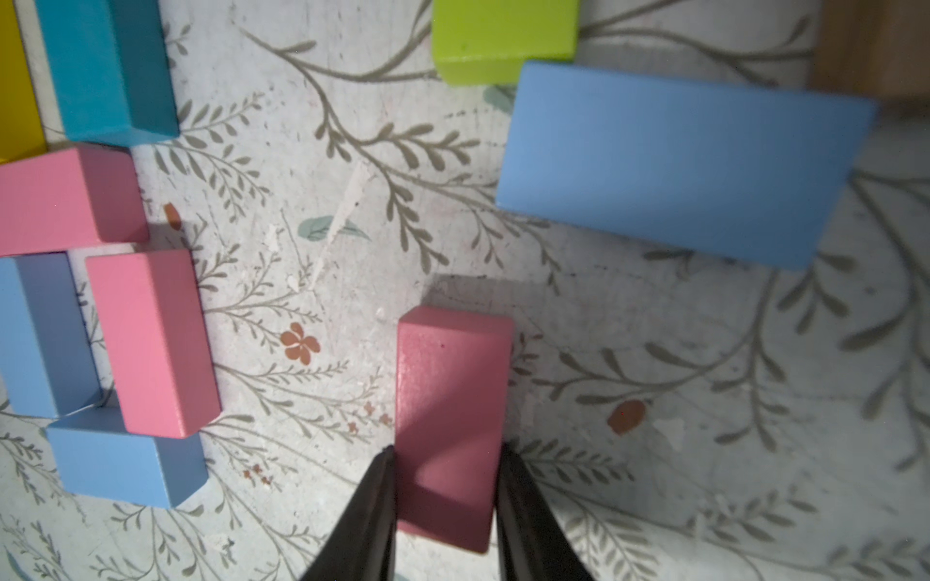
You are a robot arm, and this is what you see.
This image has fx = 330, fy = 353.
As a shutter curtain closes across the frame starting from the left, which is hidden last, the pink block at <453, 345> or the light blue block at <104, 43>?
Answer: the pink block
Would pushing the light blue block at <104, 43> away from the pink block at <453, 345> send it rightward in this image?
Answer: no
